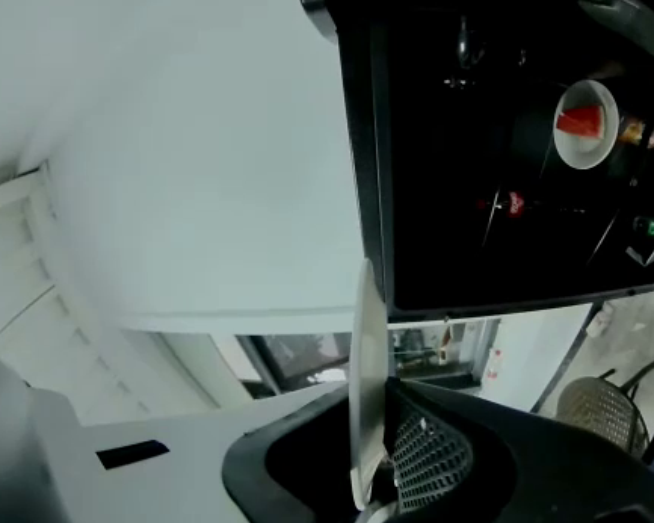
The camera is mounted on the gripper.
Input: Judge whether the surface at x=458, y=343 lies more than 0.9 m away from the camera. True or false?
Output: True.
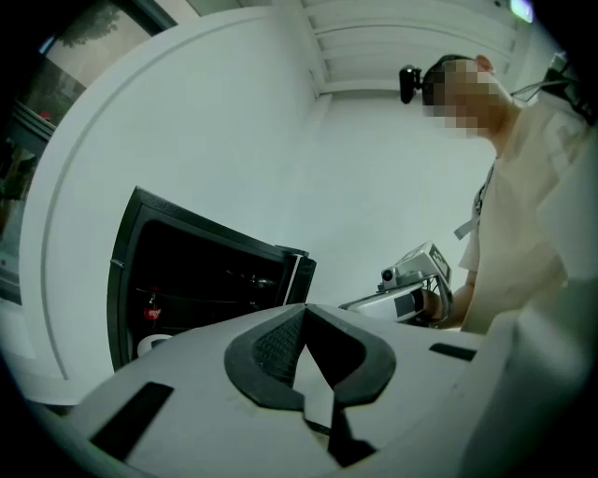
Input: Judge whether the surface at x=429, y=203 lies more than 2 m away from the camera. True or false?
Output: False.
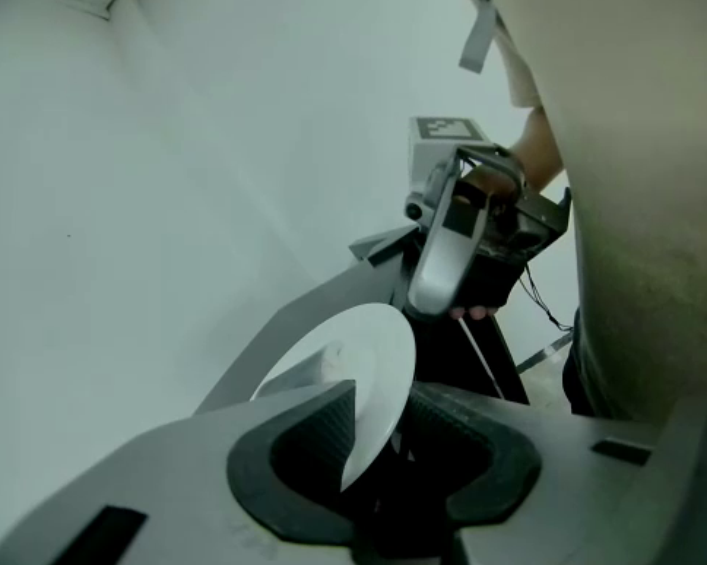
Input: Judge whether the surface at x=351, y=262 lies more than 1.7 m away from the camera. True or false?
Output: False.
